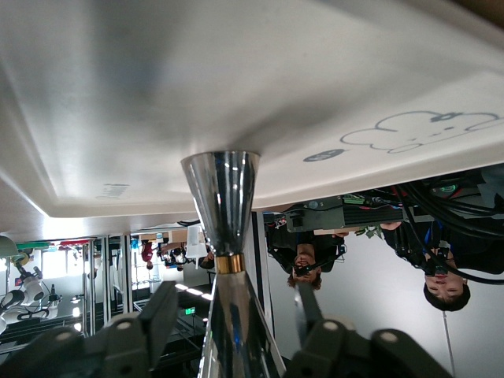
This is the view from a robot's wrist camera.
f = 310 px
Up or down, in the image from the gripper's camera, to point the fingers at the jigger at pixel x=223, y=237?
Up from the camera's view.
